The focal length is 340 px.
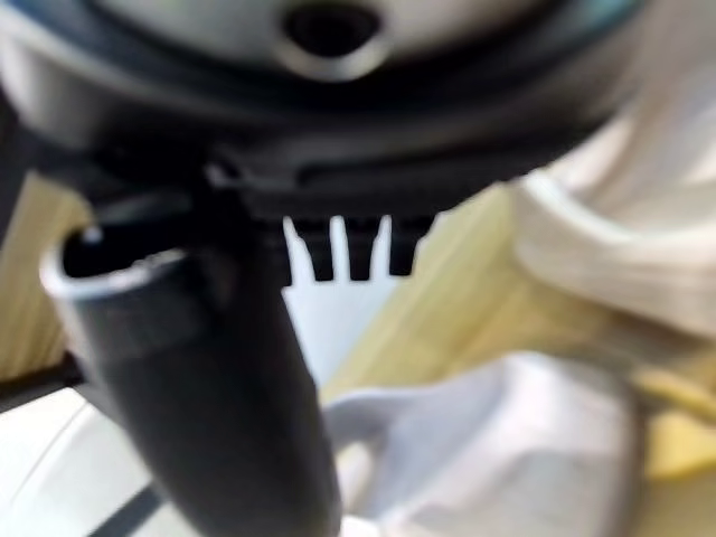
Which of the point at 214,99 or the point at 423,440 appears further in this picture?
the point at 423,440

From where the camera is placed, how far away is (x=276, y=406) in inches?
2.52

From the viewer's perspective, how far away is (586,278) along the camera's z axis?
170 mm

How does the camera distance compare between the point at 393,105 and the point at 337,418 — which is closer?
the point at 393,105

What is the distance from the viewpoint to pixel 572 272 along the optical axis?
17.4cm

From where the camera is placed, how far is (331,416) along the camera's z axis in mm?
204

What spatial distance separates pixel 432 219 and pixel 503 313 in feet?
0.60

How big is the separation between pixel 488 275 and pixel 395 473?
16.0 cm

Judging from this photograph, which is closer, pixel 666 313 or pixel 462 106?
pixel 462 106

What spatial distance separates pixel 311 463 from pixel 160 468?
1.16 inches

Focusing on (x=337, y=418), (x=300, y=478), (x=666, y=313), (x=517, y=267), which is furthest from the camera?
(x=517, y=267)

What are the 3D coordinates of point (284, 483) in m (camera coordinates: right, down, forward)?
(-0.015, 0.042, 0.069)

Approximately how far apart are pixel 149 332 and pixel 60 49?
36mm

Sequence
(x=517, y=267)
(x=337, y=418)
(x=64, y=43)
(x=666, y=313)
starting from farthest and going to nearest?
(x=517, y=267), (x=337, y=418), (x=666, y=313), (x=64, y=43)

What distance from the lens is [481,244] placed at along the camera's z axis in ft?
0.88

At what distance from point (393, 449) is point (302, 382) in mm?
143

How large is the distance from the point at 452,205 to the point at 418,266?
0.718ft

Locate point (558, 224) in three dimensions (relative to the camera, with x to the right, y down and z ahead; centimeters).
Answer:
(8.9, -2.4, 15.1)

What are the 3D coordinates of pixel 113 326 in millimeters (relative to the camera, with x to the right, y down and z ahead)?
(-35, 7, 49)

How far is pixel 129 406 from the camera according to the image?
0.180 ft

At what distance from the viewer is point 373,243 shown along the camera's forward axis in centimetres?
11.8

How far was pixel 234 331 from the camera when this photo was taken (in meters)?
0.06

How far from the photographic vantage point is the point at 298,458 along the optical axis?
7.0cm
